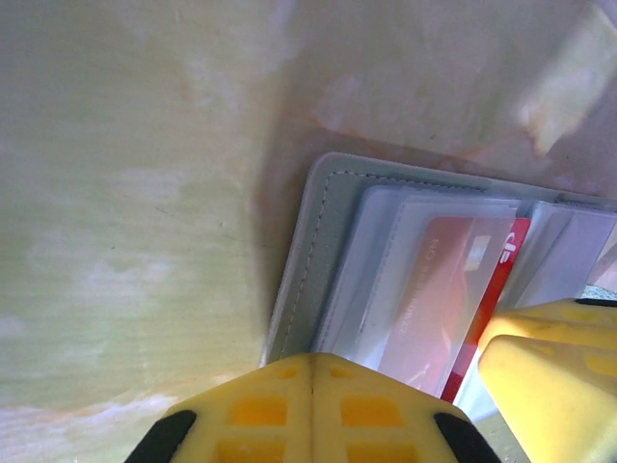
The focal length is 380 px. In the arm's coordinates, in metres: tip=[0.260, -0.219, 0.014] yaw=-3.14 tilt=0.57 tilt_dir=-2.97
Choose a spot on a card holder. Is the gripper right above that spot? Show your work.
Card holder: at (308, 260)
Where the gripper would land: (312, 349)
Error right in the image ≈ -0.002 m
Error up in the image ≈ 0.026 m
Image right, in the arm's axes = (cos(yaw), sin(yaw)) = (cos(-3.14), sin(-3.14)) = (-1.000, -0.002)
Image up, in the arm's axes = (-sin(yaw), cos(yaw)) = (0.002, -1.000)
Move = error right · image right + error up · image up = -0.002 · (-1.000, -0.002) + 0.026 · (0.002, -1.000) = (0.002, -0.026) m
Goal = tip + move = (0.260, -0.219) + (0.002, -0.026) = (0.262, -0.245) m
Distance to move = √(0.002² + (-0.026)²) = 0.026 m
Lined up (within 0.02 m)? 0.026 ≥ 0.02, so no
